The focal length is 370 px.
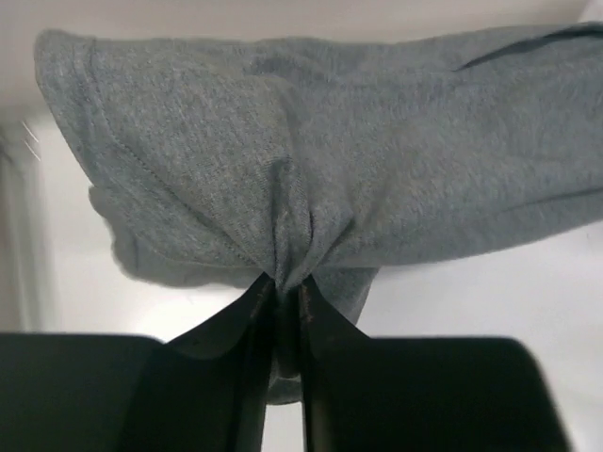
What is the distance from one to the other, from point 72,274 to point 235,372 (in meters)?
0.486

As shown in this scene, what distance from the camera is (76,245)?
47.3cm

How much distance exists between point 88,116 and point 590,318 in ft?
2.152

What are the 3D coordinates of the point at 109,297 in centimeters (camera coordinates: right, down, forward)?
(-24.0, 8.5, 46.1)

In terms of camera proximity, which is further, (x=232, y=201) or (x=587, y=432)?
(x=587, y=432)

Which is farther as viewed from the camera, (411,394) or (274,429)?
(274,429)

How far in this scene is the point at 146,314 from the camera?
18.11 inches

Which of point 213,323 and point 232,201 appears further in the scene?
point 232,201

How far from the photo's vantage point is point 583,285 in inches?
21.37

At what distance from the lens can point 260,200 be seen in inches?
5.62

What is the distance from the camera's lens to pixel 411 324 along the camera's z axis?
0.497 metres

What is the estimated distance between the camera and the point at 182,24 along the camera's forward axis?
1.363ft

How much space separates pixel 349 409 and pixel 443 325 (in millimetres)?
519

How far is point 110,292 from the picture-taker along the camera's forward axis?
46.2 centimetres

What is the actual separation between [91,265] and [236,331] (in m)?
0.463

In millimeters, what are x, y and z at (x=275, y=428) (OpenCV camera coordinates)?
(-31, 240, 443)

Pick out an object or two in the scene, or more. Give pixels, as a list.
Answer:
- shorts (311,160)

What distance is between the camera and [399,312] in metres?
0.499
